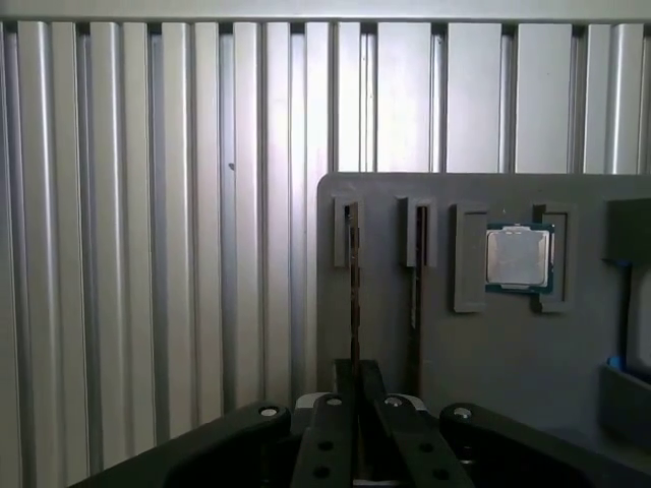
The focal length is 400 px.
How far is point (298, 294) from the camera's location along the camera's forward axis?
8.99 inches

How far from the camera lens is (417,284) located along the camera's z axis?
20.9 centimetres

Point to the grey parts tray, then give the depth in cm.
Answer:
[570, 385], 22.5 cm

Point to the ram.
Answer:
(353,295)

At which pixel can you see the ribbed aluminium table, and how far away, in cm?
(154, 254), 22.7 cm

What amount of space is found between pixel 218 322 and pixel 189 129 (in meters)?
0.11

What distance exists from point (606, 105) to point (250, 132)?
200mm

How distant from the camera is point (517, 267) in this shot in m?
0.21

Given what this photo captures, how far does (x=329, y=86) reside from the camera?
22.2 centimetres

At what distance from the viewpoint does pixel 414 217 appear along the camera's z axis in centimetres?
20.0

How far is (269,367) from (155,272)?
0.08 metres

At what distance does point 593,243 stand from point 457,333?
0.09 m

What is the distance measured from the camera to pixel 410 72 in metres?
0.22

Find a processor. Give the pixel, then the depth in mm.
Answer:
(520,256), 212 mm

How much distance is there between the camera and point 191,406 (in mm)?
232

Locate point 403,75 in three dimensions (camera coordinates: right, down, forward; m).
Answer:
(0.043, -0.096, 0.222)

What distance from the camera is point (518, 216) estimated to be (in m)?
0.22

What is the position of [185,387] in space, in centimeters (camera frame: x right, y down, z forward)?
(-8.1, 8.1, 23.1)
